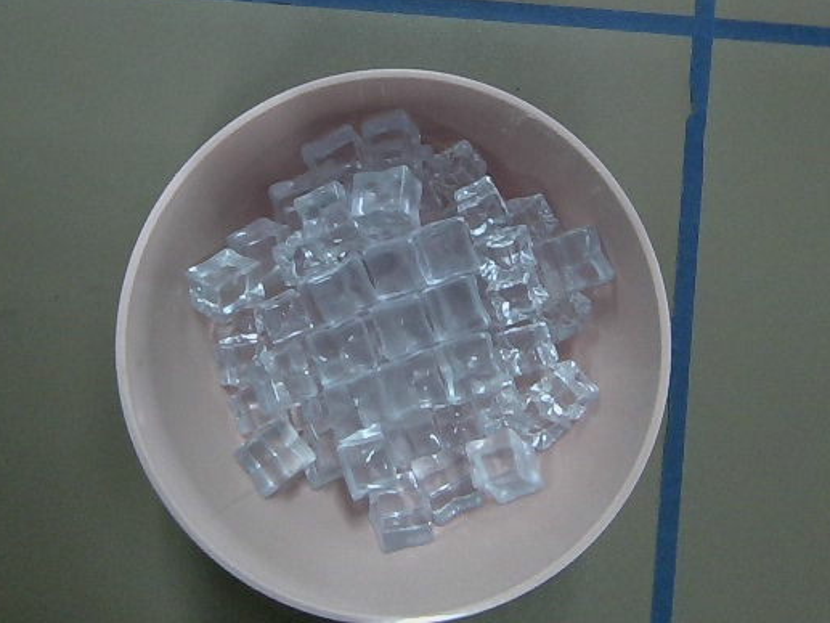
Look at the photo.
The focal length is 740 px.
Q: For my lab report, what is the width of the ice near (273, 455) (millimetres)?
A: That'd be about 25 mm.
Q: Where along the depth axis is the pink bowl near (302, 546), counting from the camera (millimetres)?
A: Depth: 303 mm.
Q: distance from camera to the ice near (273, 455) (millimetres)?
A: Looks like 319 mm.
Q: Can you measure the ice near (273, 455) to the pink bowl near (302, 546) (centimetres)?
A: Just about 3.9 cm.
